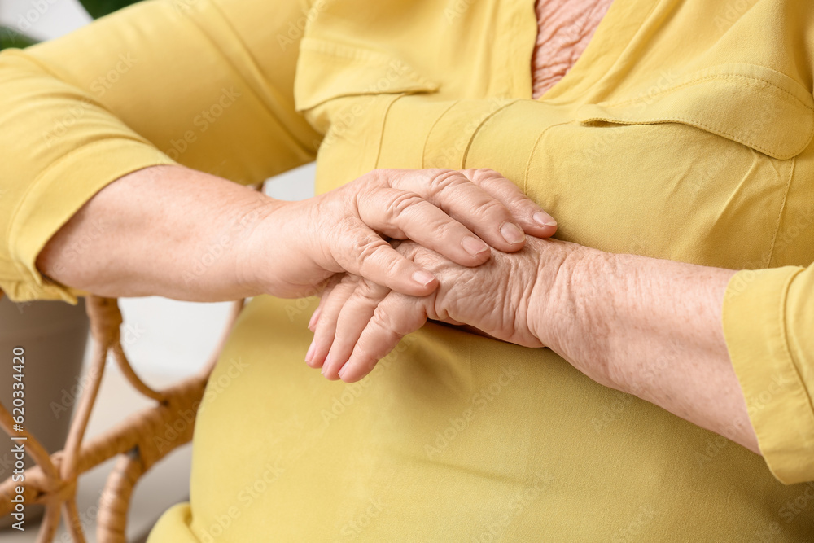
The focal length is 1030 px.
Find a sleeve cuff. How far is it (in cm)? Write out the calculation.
Pixel: (63, 206)
Endpoints: (3, 289), (122, 137)
Size in the image = √((122 - 3)² + (289 - 137)²) = 193 px
Actual size ≈ 11.5 cm
Distance = focal length · actual size / size in the image = 1030 · 11.5 / 193 = 61.4 cm
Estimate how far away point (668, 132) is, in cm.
51.8
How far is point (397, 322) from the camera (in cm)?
52.3
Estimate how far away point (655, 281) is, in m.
0.48
